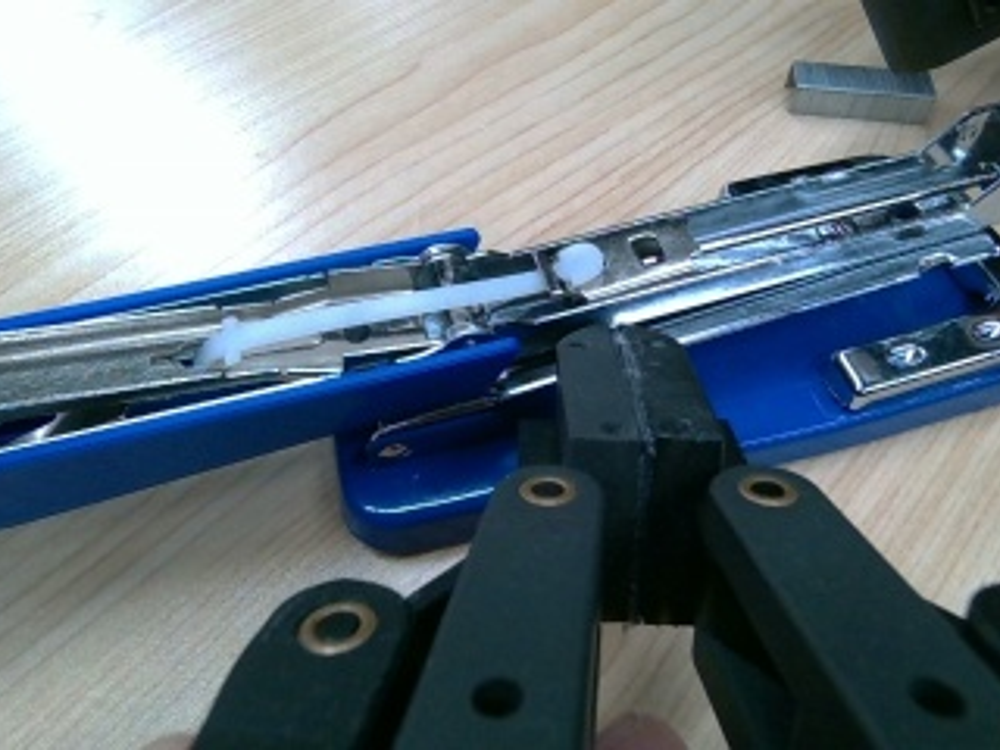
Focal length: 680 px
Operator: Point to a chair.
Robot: I'd need a view that shows the chair, and this one doesn't.
Operator: Locate any strip and estimate the distance from the camera (m).
Robot: (860, 92), 0.173 metres
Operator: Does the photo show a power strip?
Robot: Nope.
